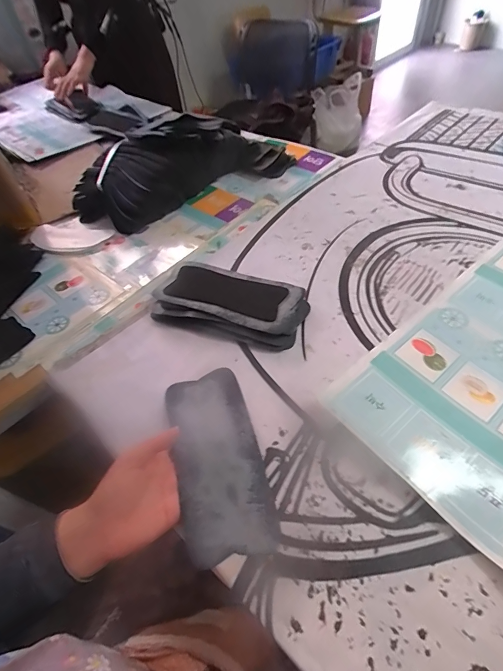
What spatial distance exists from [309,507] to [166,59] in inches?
62.09

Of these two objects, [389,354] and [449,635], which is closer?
[449,635]

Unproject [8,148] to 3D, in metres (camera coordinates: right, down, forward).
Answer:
(-0.772, -0.593, 1.143)

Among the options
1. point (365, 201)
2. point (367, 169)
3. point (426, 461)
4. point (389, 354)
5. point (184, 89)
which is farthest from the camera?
point (184, 89)

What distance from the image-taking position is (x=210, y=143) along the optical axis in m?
0.79

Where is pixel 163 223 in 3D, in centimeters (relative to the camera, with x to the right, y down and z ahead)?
(-18.6, -23.6, 76.2)

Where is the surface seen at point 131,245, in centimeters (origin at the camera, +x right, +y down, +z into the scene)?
(-24.5, -18.3, 73.4)

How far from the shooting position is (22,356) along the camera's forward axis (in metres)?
0.57

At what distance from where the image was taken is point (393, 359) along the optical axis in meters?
0.47

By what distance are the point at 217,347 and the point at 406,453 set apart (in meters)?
0.28

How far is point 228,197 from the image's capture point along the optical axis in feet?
2.62

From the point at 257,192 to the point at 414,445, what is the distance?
61.8 centimetres

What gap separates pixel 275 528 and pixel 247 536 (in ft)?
0.10

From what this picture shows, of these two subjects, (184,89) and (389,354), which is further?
(184,89)

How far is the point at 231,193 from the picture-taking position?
2.668 feet

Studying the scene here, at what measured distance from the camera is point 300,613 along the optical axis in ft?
1.08

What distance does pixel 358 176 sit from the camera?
2.614 ft

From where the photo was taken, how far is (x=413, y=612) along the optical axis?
32.4 cm

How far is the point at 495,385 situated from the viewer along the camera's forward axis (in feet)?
1.49

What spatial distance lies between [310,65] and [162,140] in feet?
4.95

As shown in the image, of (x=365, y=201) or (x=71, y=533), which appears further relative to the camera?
(x=365, y=201)

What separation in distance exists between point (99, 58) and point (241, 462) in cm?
127.2

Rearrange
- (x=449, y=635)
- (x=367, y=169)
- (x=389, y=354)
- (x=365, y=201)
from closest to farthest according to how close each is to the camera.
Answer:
(x=449, y=635), (x=389, y=354), (x=365, y=201), (x=367, y=169)
